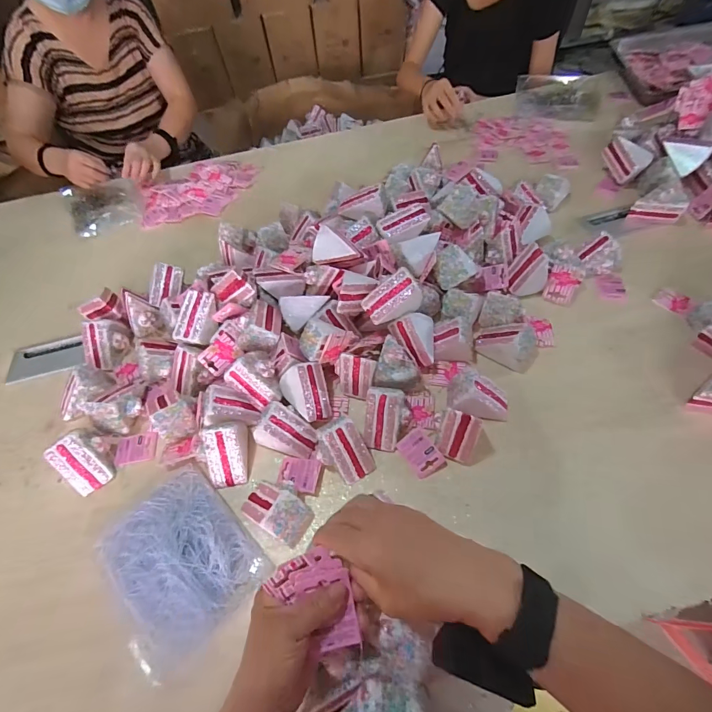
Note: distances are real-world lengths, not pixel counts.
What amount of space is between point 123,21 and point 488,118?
114.2 centimetres

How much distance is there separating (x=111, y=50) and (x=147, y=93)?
0.426ft

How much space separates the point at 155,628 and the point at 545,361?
69.0 cm

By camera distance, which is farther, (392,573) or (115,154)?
(115,154)

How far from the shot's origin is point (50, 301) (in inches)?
33.38

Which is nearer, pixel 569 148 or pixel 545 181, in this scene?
pixel 545 181

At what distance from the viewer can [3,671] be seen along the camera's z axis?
0.495 meters

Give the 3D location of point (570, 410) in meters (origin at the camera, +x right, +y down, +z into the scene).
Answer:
(0.340, 0.087, 0.600)

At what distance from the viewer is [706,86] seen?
0.903 metres

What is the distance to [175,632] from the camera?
1.558ft

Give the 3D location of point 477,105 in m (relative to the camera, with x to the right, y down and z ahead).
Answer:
(0.385, -0.794, 1.206)

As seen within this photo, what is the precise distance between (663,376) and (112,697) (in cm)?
89.2

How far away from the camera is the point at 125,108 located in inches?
47.95

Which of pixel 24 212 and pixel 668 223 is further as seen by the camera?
pixel 24 212

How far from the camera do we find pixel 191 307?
66.8 cm

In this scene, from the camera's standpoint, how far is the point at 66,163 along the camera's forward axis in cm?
100.5

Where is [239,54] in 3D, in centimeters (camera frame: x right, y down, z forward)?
(-68.1, -176.4, 222.5)

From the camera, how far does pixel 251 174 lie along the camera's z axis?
105.2 cm

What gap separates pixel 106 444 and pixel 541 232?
0.883 metres

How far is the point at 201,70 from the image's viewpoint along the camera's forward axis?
7.238 ft

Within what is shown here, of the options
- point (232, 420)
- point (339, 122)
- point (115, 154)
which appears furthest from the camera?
point (339, 122)

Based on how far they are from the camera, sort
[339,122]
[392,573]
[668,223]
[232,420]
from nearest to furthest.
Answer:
[392,573], [232,420], [668,223], [339,122]

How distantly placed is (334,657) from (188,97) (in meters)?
1.552
